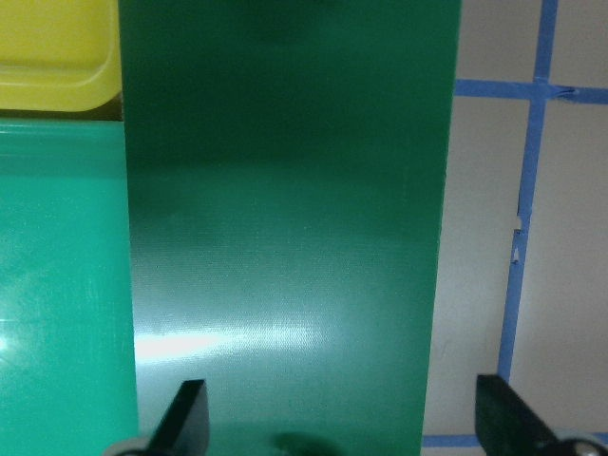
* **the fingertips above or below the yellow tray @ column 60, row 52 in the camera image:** below
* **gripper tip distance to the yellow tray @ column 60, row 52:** 0.240 m
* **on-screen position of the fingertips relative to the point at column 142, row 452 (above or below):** above
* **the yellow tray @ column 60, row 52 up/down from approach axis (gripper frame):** up 0.148 m
